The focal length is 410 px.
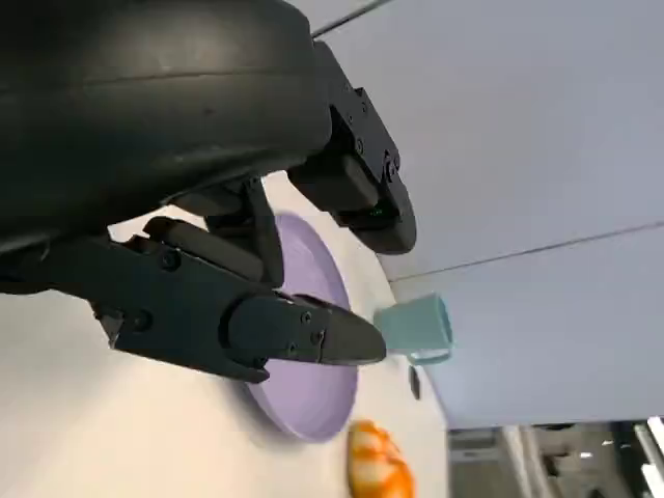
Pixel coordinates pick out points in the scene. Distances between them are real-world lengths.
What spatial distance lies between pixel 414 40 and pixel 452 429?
674 millimetres

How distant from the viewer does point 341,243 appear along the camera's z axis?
1.795 feet

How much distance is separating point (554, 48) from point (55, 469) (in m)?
0.578

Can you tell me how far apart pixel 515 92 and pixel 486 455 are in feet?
4.160

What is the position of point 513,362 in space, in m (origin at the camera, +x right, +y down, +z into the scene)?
(0.288, 0.185, 0.668)

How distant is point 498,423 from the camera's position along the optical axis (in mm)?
736

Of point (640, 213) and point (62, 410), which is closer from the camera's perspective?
point (62, 410)

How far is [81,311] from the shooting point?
0.204m

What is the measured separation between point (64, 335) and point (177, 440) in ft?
0.294

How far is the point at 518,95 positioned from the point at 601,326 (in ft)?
1.171

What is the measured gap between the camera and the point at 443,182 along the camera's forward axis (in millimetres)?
575

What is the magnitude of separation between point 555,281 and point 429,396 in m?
0.291

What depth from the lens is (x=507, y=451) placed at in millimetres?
1229

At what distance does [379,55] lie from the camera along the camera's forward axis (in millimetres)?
531

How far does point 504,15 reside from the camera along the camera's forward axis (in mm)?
469

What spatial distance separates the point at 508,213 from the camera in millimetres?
567

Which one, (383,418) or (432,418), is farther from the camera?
(432,418)

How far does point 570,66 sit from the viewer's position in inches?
18.58

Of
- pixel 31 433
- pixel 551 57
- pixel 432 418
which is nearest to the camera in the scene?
pixel 31 433

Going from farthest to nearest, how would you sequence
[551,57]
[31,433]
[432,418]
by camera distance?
[432,418] > [551,57] > [31,433]

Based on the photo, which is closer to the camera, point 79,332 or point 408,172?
point 79,332

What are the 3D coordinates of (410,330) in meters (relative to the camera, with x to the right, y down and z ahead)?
(0.094, 0.104, 0.530)

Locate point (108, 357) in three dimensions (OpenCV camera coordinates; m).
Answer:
(-0.119, 0.056, 0.210)
